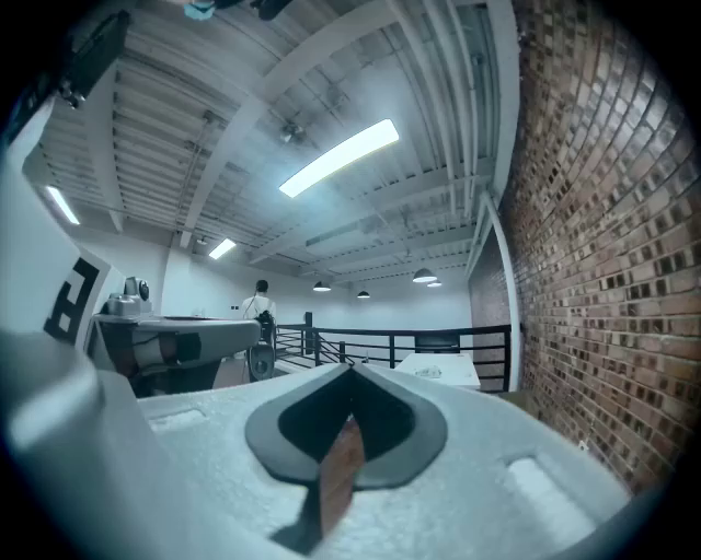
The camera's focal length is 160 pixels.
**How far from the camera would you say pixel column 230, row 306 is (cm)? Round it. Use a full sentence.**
Relative to the camera, pixel column 230, row 306 sits at a depth of 393 cm.

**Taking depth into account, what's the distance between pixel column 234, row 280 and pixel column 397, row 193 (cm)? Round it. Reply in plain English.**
Straight-line distance, pixel column 234, row 280 to pixel column 397, row 193: 456 cm.

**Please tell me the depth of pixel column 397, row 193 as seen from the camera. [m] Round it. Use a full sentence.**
The camera sees pixel column 397, row 193 at a depth of 2.16 m.

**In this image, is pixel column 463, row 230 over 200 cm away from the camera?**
yes

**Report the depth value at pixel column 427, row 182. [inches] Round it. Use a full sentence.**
The range from the camera to pixel column 427, row 182 is 76 in.

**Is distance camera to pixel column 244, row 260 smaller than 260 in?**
yes

